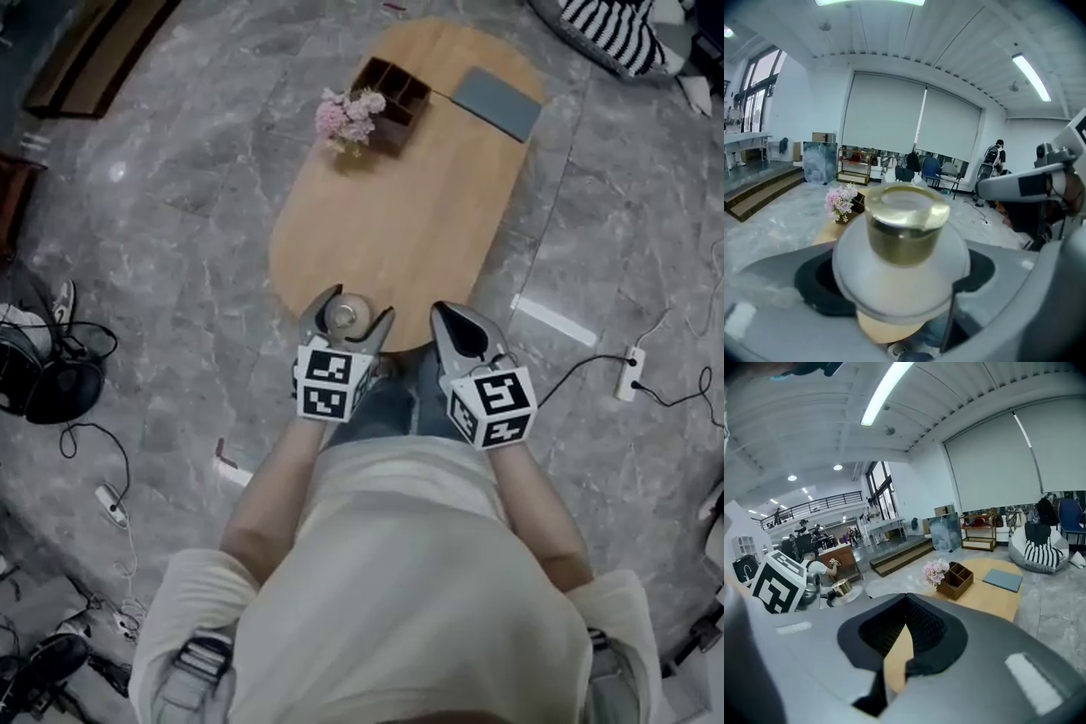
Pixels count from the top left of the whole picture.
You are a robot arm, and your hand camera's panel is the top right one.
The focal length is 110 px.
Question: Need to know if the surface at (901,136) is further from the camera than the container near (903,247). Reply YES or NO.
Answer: YES

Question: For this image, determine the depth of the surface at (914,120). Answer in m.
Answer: 2.213 metres

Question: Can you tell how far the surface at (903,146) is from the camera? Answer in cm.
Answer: 236.6 centimetres

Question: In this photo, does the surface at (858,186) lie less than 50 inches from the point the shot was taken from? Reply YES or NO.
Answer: NO

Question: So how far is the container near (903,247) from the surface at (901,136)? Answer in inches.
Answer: 96.7 inches

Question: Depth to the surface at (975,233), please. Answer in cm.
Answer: 128.4 centimetres

